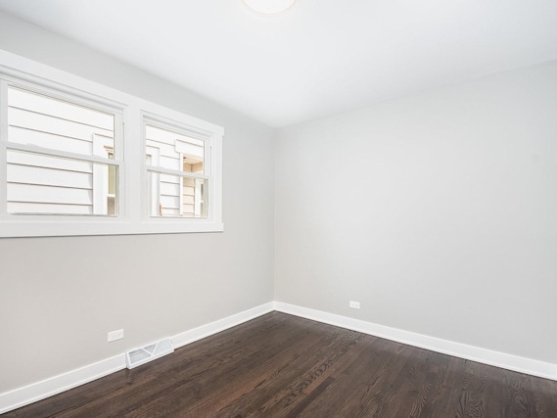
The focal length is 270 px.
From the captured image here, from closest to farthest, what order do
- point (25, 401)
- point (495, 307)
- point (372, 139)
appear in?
point (25, 401) < point (495, 307) < point (372, 139)

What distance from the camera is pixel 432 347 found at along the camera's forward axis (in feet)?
9.14

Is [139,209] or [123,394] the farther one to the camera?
[139,209]

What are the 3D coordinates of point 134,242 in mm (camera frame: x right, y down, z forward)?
(-1322, 305, 2454)

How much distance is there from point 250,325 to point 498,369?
2.49m

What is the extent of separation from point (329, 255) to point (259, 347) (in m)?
1.40

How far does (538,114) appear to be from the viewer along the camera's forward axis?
2.37 metres

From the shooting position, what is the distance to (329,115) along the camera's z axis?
358cm

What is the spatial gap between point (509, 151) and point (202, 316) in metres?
3.45

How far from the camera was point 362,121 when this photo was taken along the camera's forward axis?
331 centimetres

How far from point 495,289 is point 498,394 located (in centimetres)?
85

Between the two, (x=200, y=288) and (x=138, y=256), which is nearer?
(x=138, y=256)

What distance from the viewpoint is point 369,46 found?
2175mm

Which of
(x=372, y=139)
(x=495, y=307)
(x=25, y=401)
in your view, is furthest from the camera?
(x=372, y=139)

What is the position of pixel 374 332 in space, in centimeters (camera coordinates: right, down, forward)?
(110, 142, 314)

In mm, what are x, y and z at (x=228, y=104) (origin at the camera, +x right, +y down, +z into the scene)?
(-611, -1279, 3287)

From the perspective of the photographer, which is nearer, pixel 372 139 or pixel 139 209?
pixel 139 209

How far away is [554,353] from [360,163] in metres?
2.40

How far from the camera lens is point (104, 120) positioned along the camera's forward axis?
237 cm

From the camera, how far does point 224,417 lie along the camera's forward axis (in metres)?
1.78

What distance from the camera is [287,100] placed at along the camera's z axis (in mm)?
3159

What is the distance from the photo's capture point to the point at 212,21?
75.0 inches

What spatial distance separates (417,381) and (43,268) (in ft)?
9.97
